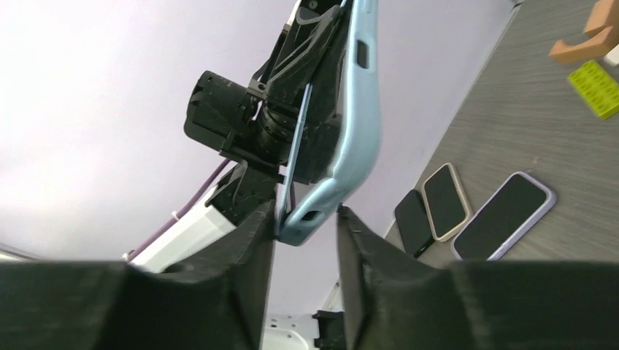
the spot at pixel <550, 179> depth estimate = 405 mm
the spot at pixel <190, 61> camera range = 644 mm
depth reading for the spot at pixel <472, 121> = 608 mm
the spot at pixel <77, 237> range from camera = 690 mm
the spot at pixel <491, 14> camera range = 718 mm
